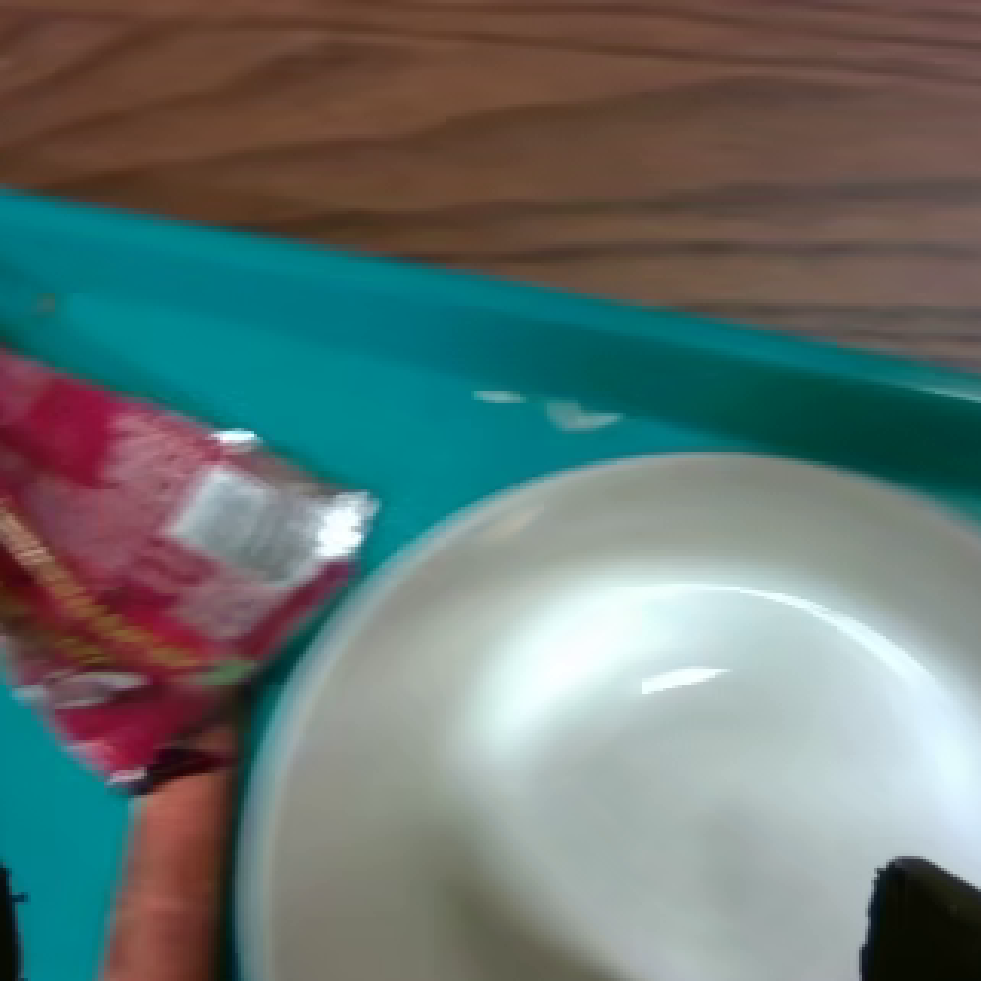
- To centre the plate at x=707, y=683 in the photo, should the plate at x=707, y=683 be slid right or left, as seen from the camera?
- Left.
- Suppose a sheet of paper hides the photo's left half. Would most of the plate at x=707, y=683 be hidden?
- No.
